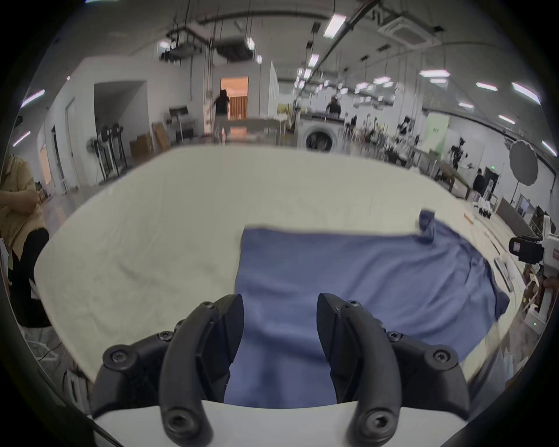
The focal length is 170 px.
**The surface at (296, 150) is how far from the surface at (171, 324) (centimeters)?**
98.8 centimeters

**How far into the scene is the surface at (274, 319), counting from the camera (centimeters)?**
18.7 centimeters

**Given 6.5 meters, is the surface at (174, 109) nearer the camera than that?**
yes

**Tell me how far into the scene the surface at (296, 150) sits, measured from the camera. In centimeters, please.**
92.5 centimeters

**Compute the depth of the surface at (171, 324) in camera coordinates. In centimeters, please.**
15.8 centimeters

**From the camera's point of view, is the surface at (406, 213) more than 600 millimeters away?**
no

